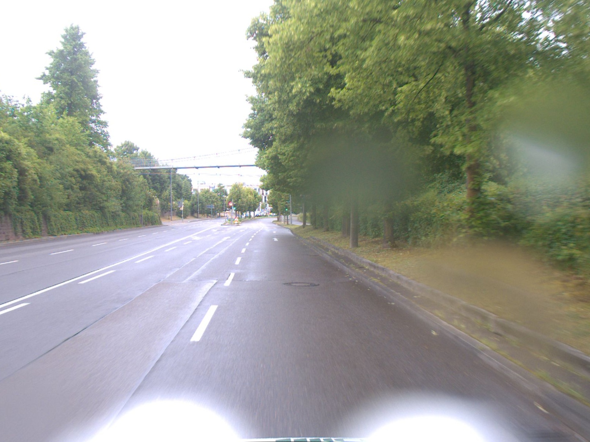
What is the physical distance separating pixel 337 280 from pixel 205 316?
19.7 ft

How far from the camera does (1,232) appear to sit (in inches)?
1078

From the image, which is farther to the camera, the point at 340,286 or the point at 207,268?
the point at 207,268

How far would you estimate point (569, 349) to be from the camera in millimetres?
5602

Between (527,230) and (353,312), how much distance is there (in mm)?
3674

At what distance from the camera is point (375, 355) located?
670 centimetres

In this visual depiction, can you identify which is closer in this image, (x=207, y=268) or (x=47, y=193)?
(x=207, y=268)

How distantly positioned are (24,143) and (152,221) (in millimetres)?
40389

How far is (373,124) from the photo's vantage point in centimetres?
1736

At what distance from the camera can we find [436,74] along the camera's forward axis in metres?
12.7

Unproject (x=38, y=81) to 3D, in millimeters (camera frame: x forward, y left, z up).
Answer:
(63179, 27327, 14141)

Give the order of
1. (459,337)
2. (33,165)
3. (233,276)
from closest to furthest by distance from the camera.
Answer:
(459,337) → (233,276) → (33,165)

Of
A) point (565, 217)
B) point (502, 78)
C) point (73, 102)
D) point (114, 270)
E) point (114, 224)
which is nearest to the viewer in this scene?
point (565, 217)

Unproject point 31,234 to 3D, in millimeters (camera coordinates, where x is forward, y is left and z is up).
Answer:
(30498, 13538, -675)

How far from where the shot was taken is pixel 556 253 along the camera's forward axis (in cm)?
982

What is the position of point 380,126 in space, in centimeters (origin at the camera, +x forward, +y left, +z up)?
(1752, -251, 264)

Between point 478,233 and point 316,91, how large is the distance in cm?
734

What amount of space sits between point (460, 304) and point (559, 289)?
4.49 ft

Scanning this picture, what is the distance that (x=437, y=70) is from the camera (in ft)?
41.1

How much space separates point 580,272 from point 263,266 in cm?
1069

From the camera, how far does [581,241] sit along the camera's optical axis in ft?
29.9

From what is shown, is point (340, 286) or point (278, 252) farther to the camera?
point (278, 252)

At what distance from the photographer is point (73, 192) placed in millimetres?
39136
